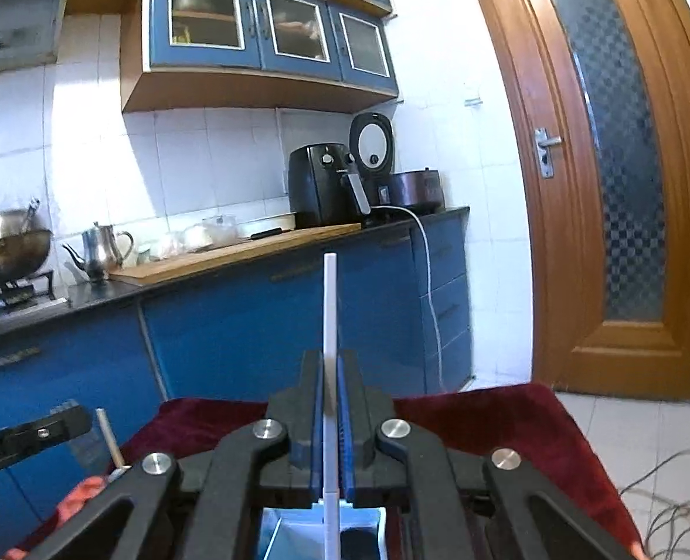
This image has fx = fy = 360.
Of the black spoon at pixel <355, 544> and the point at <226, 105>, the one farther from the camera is the point at <226, 105>.
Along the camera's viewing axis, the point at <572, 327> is 117.7 centimeters out.
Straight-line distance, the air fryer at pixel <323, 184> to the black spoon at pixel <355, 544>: 107.7 centimeters.
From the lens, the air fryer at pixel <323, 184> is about 113.7 centimeters away.
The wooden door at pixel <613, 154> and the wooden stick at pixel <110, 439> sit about 141.9 centimeters from each other.
